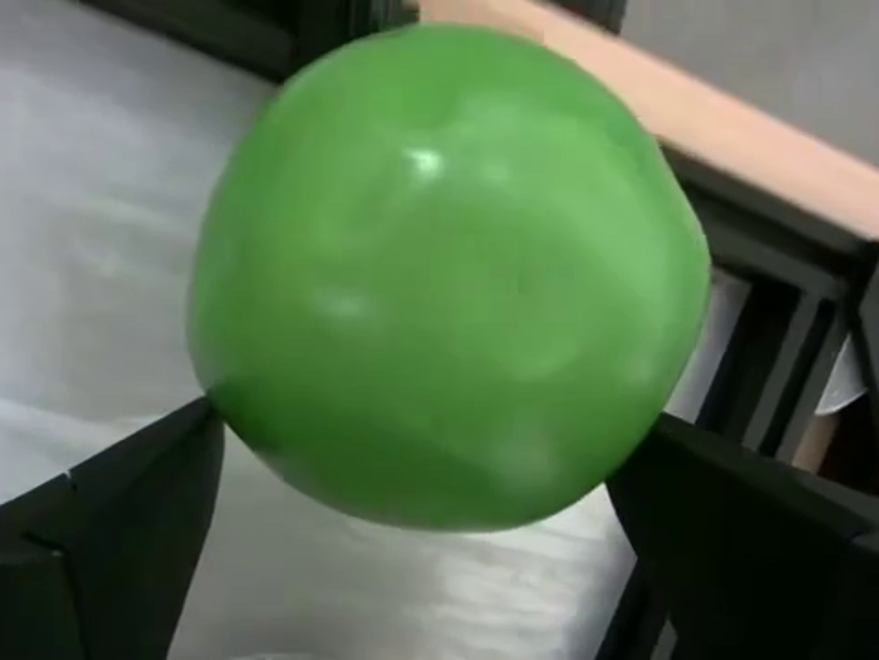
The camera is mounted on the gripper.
the green apple @ (x=447, y=275) width estimate (m): 0.07
